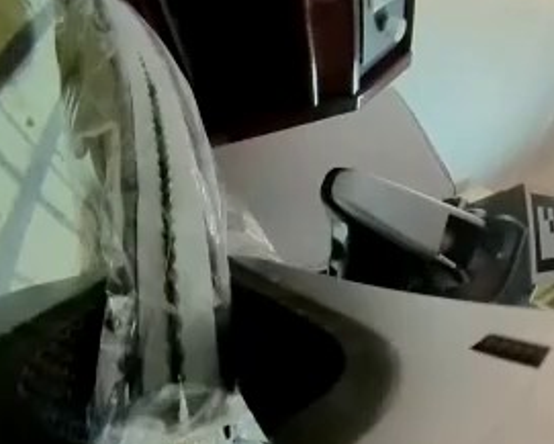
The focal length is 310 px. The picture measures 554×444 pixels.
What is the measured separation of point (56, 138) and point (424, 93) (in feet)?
4.586

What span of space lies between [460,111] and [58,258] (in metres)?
1.712

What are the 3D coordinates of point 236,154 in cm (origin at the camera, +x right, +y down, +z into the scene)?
(-11.5, -19.4, 90.5)

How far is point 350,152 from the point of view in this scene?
33.56 inches

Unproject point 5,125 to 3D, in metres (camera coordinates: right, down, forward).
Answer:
(-0.215, -0.062, 0.178)

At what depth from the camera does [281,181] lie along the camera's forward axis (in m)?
0.830

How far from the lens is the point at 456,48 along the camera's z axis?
43.21 inches

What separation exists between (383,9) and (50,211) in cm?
48.7

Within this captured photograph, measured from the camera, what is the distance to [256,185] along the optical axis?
83.3 cm

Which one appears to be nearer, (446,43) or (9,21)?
(9,21)

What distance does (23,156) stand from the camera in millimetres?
202

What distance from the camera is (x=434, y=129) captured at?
1.502 meters

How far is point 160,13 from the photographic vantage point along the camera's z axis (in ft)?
1.070

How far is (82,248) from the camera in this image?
0.948 feet

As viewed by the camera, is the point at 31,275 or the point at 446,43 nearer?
the point at 31,275

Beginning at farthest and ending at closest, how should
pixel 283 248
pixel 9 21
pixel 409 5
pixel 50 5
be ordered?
pixel 283 248 > pixel 409 5 > pixel 50 5 > pixel 9 21

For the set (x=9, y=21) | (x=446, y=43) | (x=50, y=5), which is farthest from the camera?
(x=446, y=43)

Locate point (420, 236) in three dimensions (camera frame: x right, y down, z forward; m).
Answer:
(0.085, 0.012, 0.196)

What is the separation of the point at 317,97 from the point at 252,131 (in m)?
0.112

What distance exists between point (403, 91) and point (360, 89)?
2.951 feet

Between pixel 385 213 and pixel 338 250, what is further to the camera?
pixel 338 250

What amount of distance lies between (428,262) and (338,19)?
1.014 ft

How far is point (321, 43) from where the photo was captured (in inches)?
14.65
